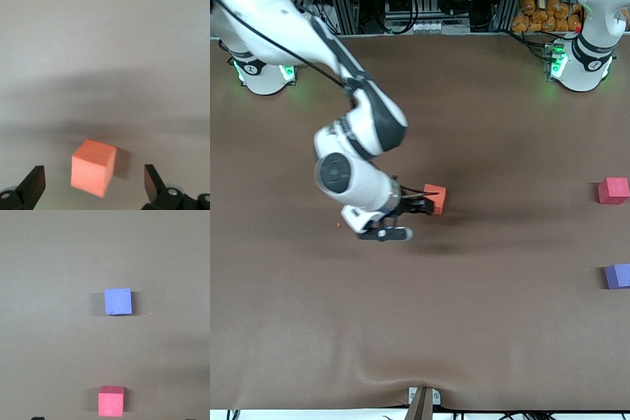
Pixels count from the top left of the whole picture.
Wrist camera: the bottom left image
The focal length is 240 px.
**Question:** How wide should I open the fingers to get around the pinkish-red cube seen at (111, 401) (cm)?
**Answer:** Around 6.6 cm.

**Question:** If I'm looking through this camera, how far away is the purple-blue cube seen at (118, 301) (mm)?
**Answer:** Around 554 mm.

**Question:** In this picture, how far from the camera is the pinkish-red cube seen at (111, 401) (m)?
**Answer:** Around 0.581 m.

